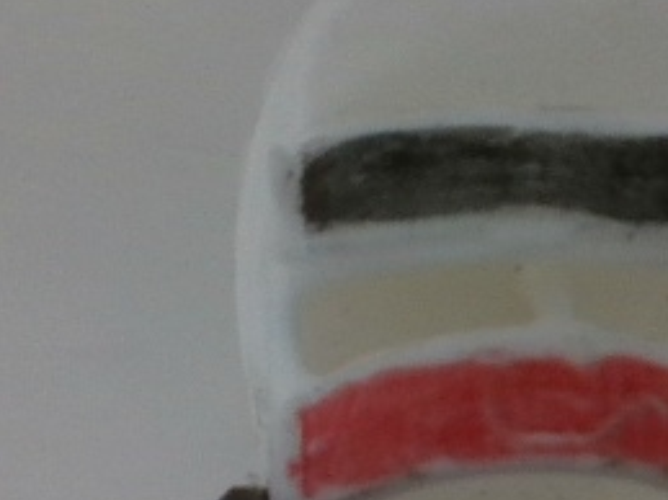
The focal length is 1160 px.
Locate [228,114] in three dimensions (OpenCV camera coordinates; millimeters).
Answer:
(-15, -19, 167)

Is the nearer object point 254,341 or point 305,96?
point 305,96

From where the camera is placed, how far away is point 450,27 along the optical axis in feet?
0.322

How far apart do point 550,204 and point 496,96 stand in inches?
0.40

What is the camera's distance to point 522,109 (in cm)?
9.3

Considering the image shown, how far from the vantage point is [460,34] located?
0.320 ft

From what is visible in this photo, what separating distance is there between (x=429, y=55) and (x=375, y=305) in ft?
0.070

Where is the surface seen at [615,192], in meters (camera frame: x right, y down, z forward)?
(0.022, -0.005, 0.092)

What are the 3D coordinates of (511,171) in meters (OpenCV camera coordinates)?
(0.014, -0.006, 0.092)

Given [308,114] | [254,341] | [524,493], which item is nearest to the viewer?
[524,493]

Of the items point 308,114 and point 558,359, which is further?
point 308,114

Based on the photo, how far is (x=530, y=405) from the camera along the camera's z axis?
0.286 ft

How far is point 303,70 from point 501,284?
0.034 metres

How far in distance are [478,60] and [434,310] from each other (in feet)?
0.069

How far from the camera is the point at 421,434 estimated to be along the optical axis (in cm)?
8.9

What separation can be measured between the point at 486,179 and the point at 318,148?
0.046 ft

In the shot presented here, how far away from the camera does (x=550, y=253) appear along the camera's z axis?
0.303 ft

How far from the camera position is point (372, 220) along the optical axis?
0.096 m

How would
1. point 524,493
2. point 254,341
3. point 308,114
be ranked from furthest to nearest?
point 254,341 > point 308,114 > point 524,493

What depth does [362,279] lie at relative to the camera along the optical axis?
0.322 feet

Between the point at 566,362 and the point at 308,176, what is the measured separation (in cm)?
2.8

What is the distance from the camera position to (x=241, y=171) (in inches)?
6.60
